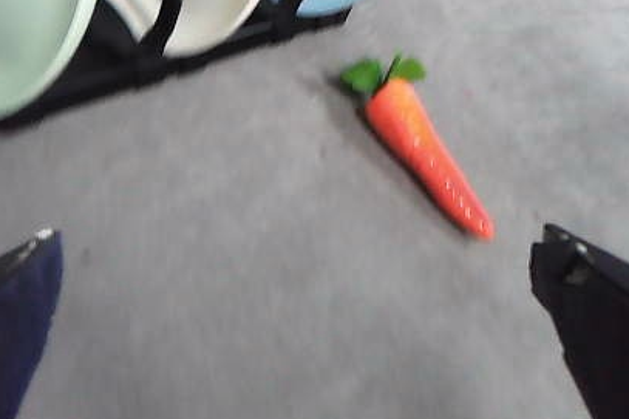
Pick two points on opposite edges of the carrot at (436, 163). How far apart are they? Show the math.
Physical size ≈ 16.9 cm
Opposite edges: (375, 61), (481, 237)
Apparent size = √((481 − 375)² + (237 − 61)²) = 205 px
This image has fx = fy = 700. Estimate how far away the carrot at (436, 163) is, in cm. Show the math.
Depth = focal length × physical size / apparent size = 700 × 16.9 / 205 = 57.7 cm
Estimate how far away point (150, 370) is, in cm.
37.5
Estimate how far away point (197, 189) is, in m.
0.47
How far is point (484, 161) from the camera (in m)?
0.59
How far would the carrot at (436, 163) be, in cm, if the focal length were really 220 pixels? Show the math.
Depth = focal length × physical size / apparent size = 220 × 16.9 / 205 = 18.1 cm
